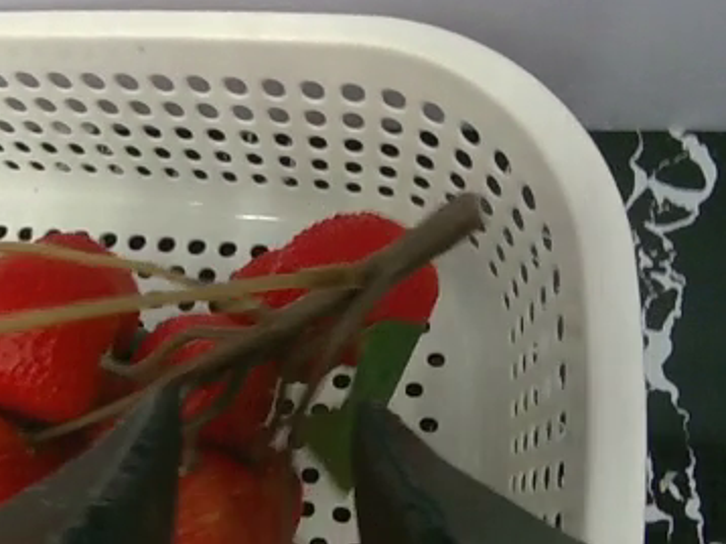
Question: Of the two, the spot at pixel (x=11, y=228) and the spot at pixel (x=548, y=49), which one is farther back?
Answer: the spot at pixel (x=11, y=228)

Question: Along the viewing direction, how far away is the spot at pixel (x=570, y=437)?
Answer: 18.2 cm

Question: What's the depth to the spot at pixel (x=660, y=303)?
Answer: 26.4 cm

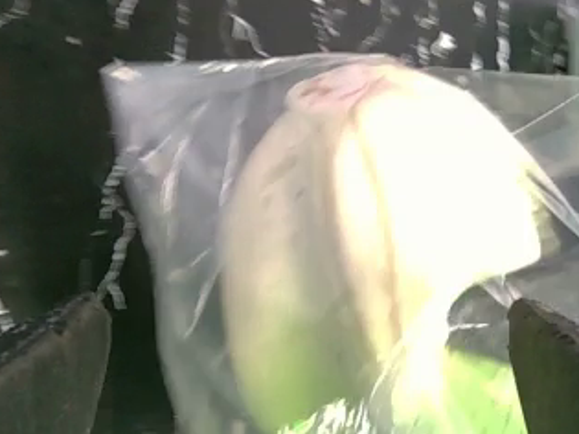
Question: Of the two, the spot at pixel (x=162, y=295) and the spot at pixel (x=465, y=138), which one is farther back?
Answer: the spot at pixel (x=162, y=295)

Question: Along the viewing direction, how far away is the spot at pixel (x=72, y=153)?
Answer: 23.4 cm

Question: What's the depth to the spot at pixel (x=467, y=41)?
Answer: 43.1 cm

